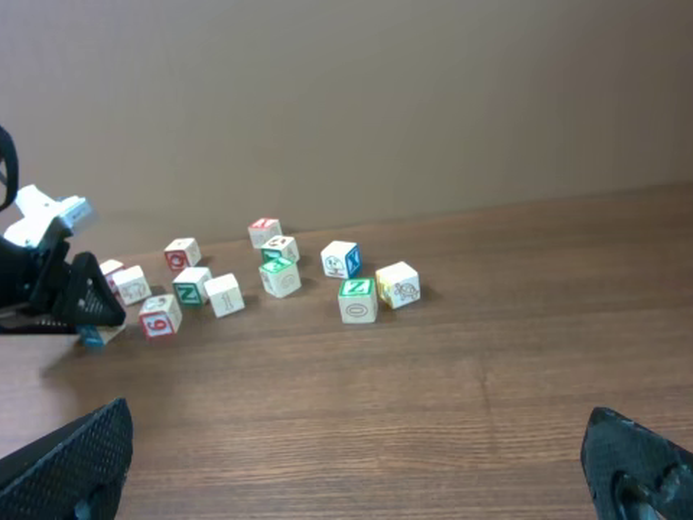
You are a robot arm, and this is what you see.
Question: Between the spot at (251, 376) and the spot at (39, 460), which is further from where the shot was taken?
Answer: spot at (251, 376)

Question: the spot at (211, 191) further than 110cm from cam
(Y/N)
Answer: N

Question: Give me the direct distance from the spot at (251, 77) to the spot at (419, 462). Use cm.
Answer: 45.6

Question: Check the photo: how much farther is the spot at (650, 156) than the spot at (419, 462) in cm?
Answer: 28.5

Question: How far are the spot at (211, 191) and the spot at (251, 376) from each other in cm?
Answer: 31.3

Question: what depth is the spot at (28, 257) at
Use cm.
Answer: 39.7

